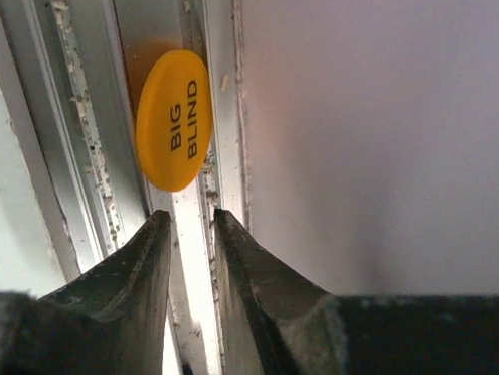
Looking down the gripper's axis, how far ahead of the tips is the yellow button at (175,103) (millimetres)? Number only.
24

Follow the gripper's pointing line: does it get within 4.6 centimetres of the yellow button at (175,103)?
Yes.

